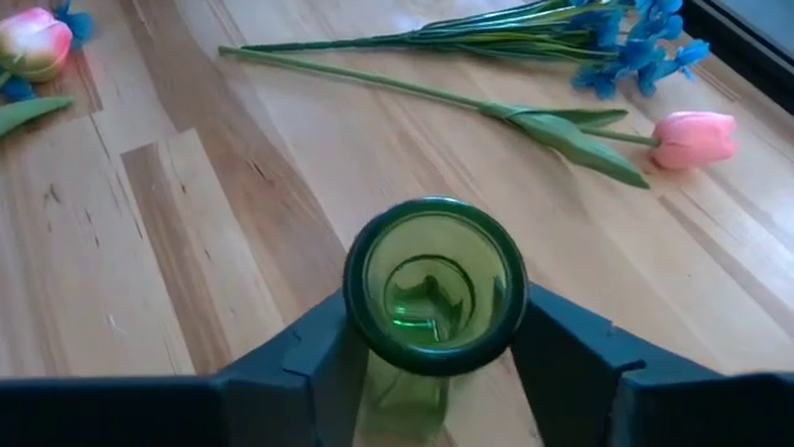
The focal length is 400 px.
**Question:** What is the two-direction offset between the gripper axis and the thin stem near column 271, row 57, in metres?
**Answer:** Left: 0.104 metres, then up: 0.066 metres.

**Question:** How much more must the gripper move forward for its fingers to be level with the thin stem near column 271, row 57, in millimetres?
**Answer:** Around 204 millimetres.

